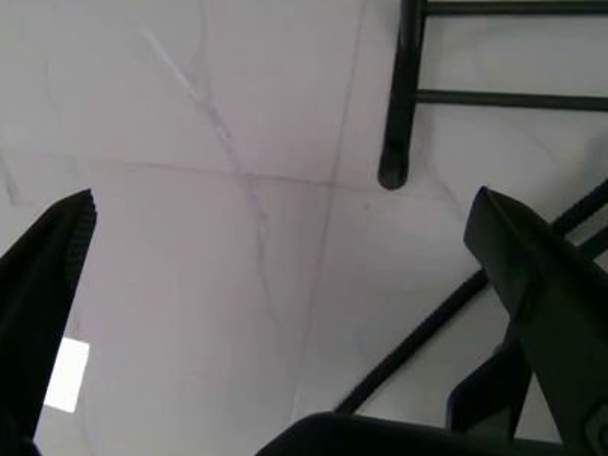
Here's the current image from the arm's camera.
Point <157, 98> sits 79.6 centimetres from the camera.
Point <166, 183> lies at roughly 76.0 centimetres from the camera.
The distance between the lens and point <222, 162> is 75.6 centimetres.
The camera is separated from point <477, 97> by 72.0 centimetres.
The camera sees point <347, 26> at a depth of 77.5 centimetres.
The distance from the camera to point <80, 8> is 86.0 centimetres.
